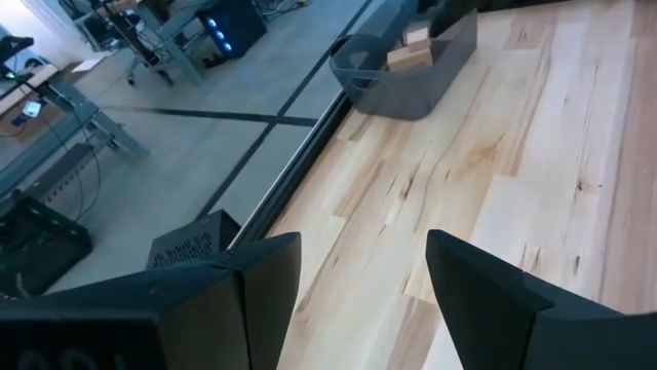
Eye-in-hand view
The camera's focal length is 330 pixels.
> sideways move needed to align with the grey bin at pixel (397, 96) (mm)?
right 71
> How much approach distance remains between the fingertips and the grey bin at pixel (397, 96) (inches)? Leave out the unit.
13.2
